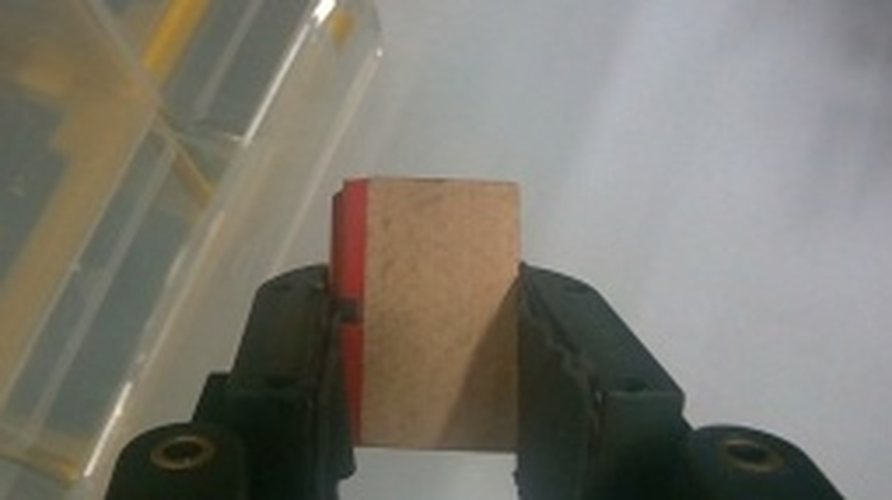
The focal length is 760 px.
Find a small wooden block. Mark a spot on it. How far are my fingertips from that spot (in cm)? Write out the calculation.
Where the fingertips would meet: pixel (414, 358), depth: about 11.4 cm
Small wooden block: pixel (439, 393), depth: about 8.7 cm
Ahead = object depth - fingertip depth = 8.7 - 11.4 = -2.7 cm
Right of the fingertips: about 0.1 cm
Down from the fingertips: about 0.2 cm
Straight-line distance = sqrt(ahead^2 + right^2 + down^2) = sqrt((-2.7)^2 + 0.1^2 + 0.2^2) = 2.7 cm
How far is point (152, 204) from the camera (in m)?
0.272
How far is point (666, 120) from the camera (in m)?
0.337
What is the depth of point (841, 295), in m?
0.304
